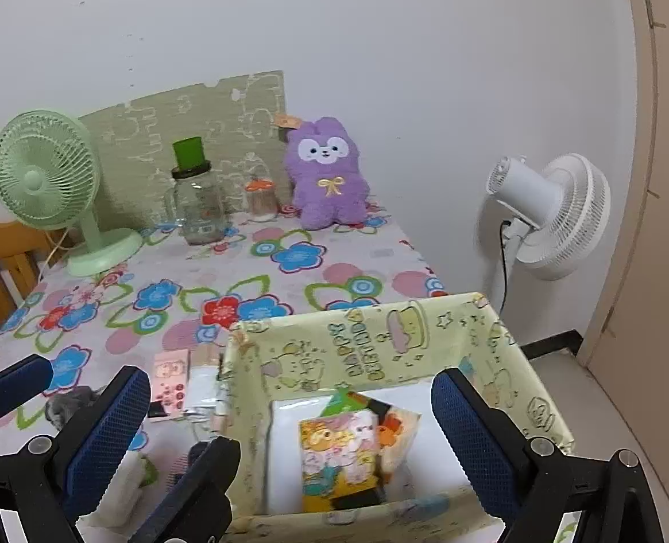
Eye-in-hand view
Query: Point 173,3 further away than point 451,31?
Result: no
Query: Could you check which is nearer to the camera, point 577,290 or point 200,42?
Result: point 200,42
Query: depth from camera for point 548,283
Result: approximately 1.005 meters
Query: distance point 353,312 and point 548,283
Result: approximately 1.017 meters
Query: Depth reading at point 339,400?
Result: approximately 0.265 meters
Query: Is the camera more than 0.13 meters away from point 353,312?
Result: yes
